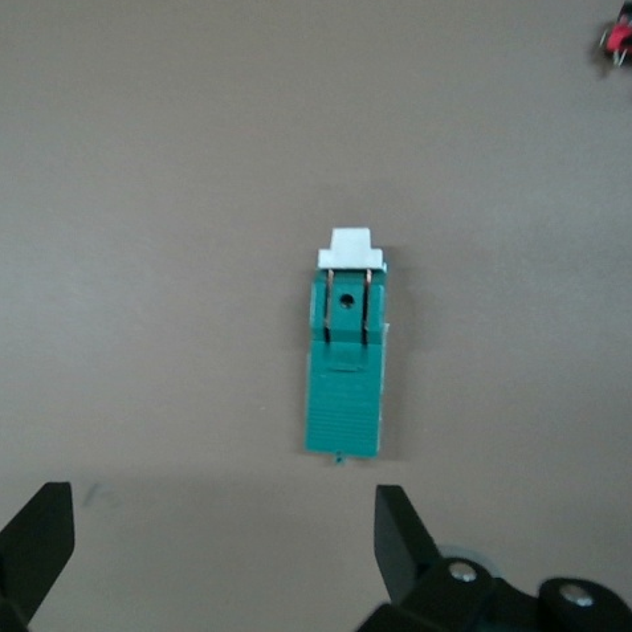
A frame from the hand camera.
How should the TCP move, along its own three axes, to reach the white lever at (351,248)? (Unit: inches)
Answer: 3 in right, 4 in up, 6 in forward
